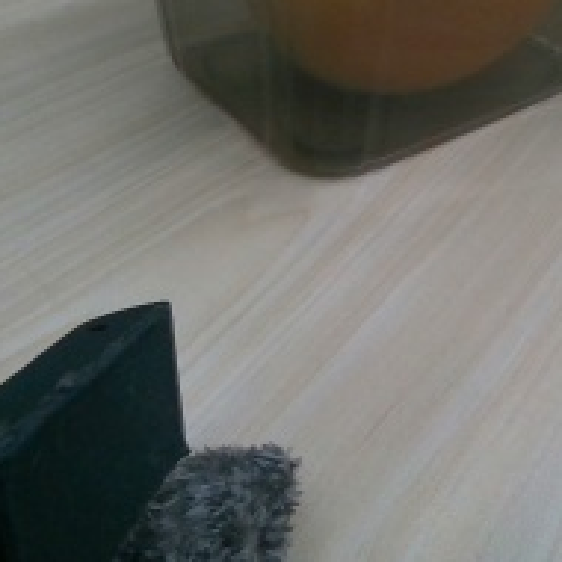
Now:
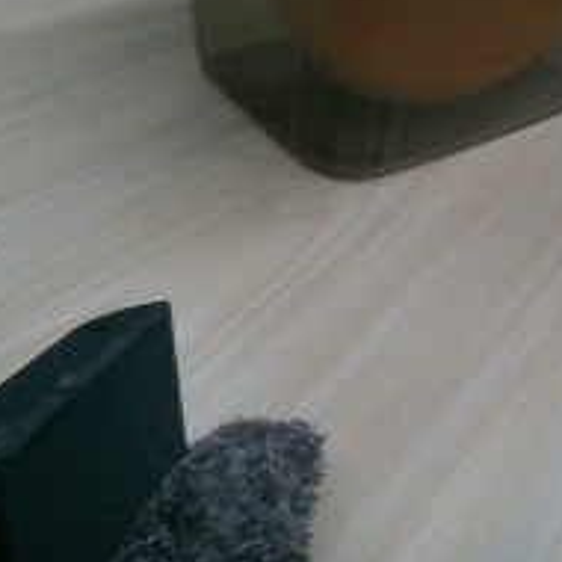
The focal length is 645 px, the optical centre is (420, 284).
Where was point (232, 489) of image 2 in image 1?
[191, 533]
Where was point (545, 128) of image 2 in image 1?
[534, 114]
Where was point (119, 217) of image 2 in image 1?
[85, 228]
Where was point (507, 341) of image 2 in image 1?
[494, 345]
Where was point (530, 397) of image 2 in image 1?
[519, 405]
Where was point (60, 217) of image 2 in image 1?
[23, 231]
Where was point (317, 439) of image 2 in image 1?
[291, 465]
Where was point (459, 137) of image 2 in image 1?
[443, 128]
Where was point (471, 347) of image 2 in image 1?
[457, 354]
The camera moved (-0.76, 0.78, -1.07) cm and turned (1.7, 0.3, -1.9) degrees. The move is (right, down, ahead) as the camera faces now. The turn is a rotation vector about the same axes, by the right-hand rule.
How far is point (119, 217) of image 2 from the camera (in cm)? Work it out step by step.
Match in image 1: (85, 228)
Lens distortion: small
With the camera's turn undone = (85, 228) rotated by (-1.7, -0.3, 1.9) degrees = (83, 236)
Shift in x = 83 - 119 = -36 px
Pixels from centre = 83 - 420 = -337 px
Depth = (focal length * move right - pixels from centre * move ahead) / shift = (645 * (-0.76) - (-337) * (-1.07)) / (-36) = (-490.2 - 360.59) / (-36) = -850.79 / (-36) = 23.6 cm
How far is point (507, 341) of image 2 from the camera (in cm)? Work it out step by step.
Match in image 1: (494, 345)
Lens distortion: small
With the camera's turn undone = (494, 345) rotated by (-1.7, -0.3, 1.9) degrees = (488, 367)
Shift in y = 367 - 341 = 26 px
Pixels from centre = 367 - 284 = 83 px
Depth = (focal length * move down - pixels from centre * move ahead) / shift = (645 * 0.78 - 83 * (-1.07)) / 26 = (503.1 - (-88.81)) / 26 = 591.91 / 26 = 22.8 cm
